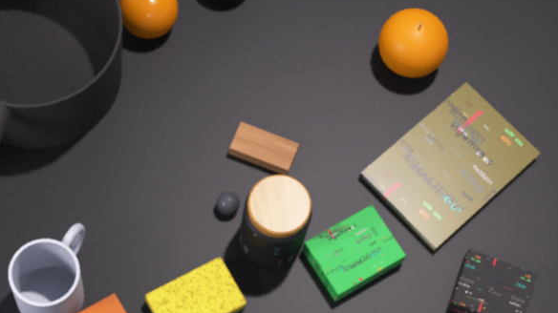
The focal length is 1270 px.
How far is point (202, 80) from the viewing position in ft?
4.831

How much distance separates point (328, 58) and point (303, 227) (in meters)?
0.264

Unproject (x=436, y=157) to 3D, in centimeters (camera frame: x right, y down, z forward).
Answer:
(17.9, 0.2, 144.7)

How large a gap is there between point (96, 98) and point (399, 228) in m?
0.366

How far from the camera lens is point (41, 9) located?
148.5cm

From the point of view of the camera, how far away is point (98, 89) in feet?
4.466

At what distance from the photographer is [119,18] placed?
4.476ft

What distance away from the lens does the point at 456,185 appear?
4.711 feet

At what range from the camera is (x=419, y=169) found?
1439 millimetres

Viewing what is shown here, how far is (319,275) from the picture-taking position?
4.553 feet

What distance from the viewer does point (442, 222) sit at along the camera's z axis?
1417mm

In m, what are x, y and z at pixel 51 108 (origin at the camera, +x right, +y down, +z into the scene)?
(-0.239, -0.051, 1.328)
